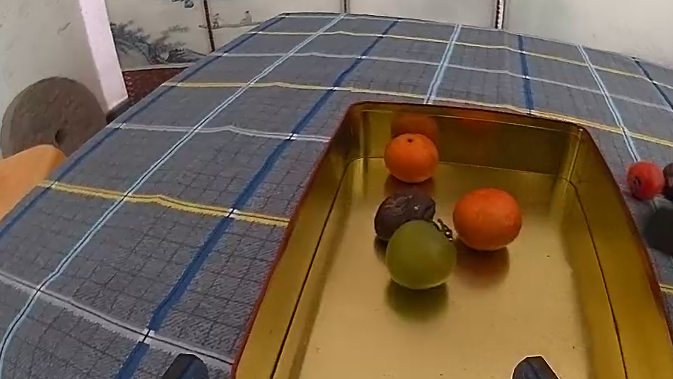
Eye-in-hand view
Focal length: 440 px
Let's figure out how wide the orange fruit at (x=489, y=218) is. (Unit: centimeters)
4.0
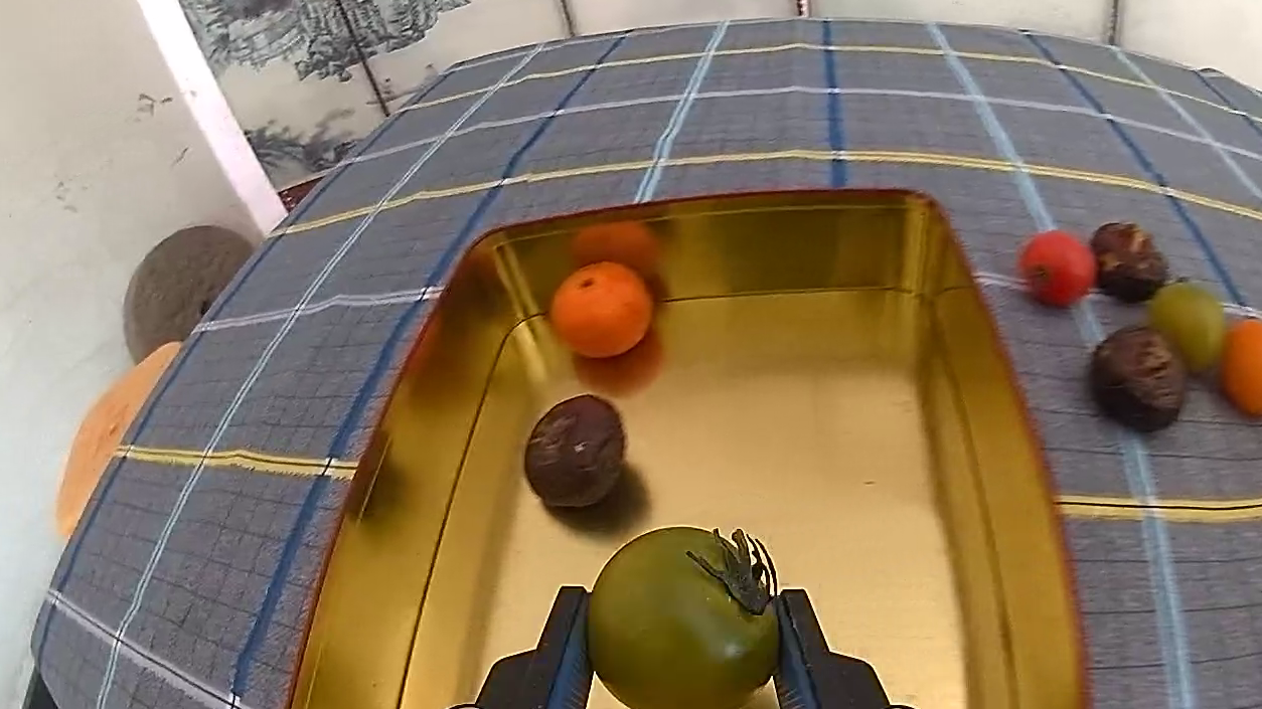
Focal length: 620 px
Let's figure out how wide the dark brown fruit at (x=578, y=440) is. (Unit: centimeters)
3.1
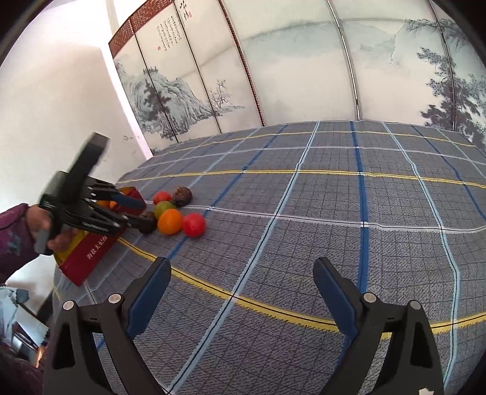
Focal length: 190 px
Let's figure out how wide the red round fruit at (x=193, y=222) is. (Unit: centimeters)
3.0
